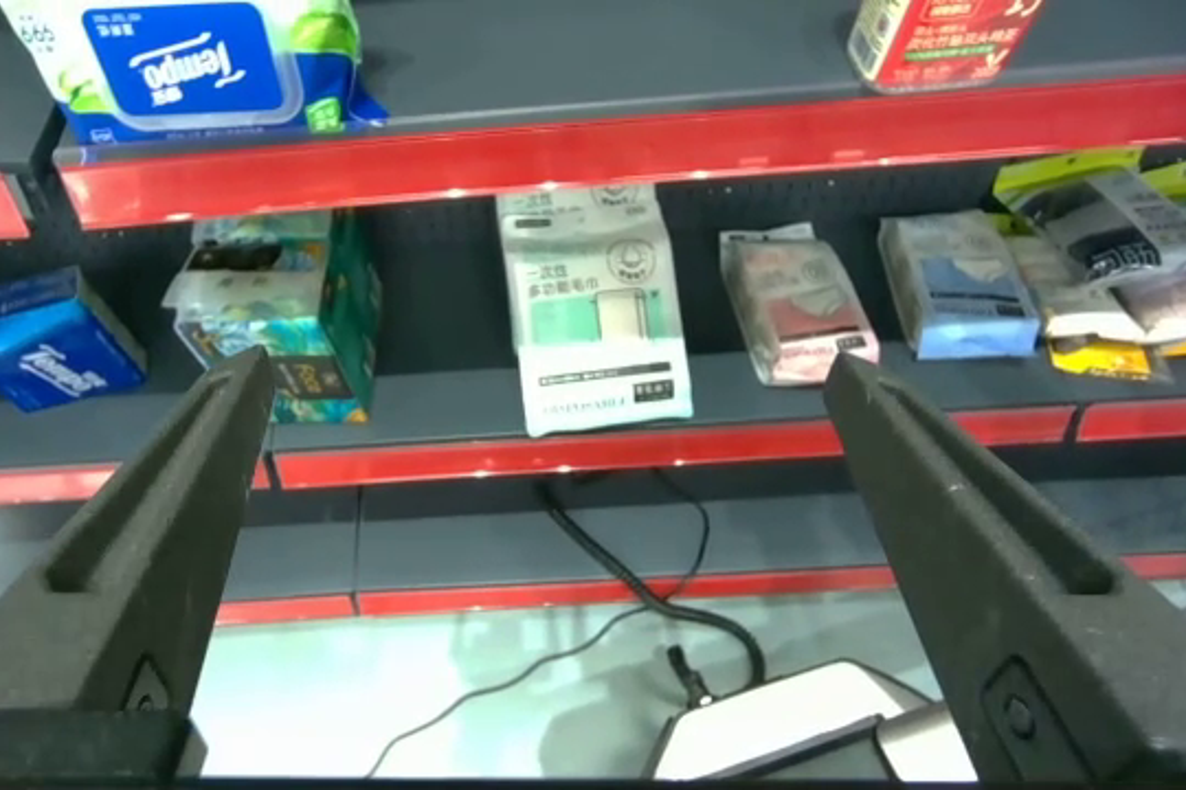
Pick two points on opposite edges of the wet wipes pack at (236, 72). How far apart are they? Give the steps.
True size ≈ 16.9 cm
Edge pixels: (42, 72), (354, 72)
Size in the image = 354 - 42 = 312 px
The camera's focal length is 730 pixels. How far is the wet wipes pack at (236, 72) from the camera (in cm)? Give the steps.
Distance from the camera = focal length × true size / size in the image = 730 × 16.9 / 312 = 39.5 cm
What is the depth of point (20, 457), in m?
0.816
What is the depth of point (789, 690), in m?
0.886
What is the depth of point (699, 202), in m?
0.865
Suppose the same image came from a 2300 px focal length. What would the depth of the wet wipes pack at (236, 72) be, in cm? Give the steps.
Distance from the camera = focal length × true size / size in the image = 2300 × 16.9 / 312 = 124.6 cm
